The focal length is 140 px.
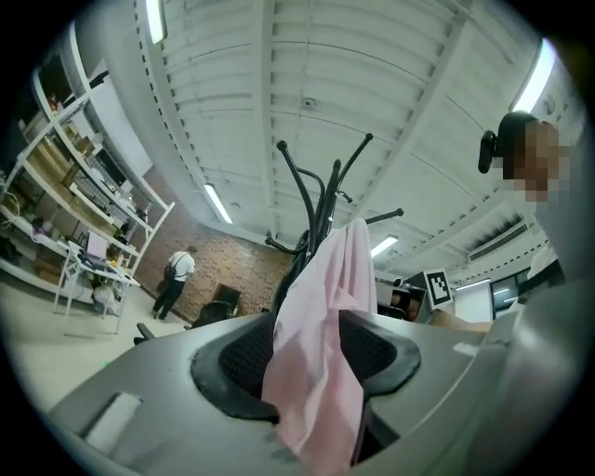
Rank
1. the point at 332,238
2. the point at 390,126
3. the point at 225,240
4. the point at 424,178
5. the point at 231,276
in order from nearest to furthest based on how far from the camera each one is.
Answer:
the point at 332,238, the point at 390,126, the point at 424,178, the point at 231,276, the point at 225,240

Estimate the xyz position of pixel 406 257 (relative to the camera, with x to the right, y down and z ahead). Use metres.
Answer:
(2.450, 0.427, 2.794)

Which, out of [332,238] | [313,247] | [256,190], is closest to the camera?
[332,238]

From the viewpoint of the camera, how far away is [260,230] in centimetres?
338.7

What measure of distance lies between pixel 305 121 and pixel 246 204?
2011mm

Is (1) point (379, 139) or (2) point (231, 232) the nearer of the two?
(1) point (379, 139)

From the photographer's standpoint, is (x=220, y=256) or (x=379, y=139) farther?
(x=220, y=256)

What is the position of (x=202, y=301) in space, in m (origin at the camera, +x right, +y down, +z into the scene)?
(-2.181, 1.400, 2.591)

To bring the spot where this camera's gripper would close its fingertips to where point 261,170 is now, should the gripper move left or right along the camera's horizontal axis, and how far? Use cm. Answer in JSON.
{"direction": "left", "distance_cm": 53.6}

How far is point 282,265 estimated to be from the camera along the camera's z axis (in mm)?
3125

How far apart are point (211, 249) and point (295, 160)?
2869 millimetres

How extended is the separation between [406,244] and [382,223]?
93.8 cm

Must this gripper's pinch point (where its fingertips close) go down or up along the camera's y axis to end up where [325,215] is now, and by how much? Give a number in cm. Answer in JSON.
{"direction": "up", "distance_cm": 11.2}

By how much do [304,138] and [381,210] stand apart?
154.5 cm

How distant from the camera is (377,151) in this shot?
128.9 cm

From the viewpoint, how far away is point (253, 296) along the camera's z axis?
2.762 metres

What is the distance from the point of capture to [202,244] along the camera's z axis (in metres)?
3.164

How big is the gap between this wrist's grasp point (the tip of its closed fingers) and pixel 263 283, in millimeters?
3049

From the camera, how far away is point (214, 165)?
2032mm

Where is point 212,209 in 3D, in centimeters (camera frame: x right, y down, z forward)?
(-222.7, -73.4, 317.4)

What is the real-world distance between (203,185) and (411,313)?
3322 millimetres

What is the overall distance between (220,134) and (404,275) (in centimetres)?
518.1

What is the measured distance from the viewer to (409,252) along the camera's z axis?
107.29 inches

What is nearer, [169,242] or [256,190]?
[256,190]

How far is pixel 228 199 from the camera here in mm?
2832

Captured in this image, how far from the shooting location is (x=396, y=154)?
1126mm

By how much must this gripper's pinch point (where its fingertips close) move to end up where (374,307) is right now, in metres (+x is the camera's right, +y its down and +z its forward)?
(0.080, 0.029, 0.037)
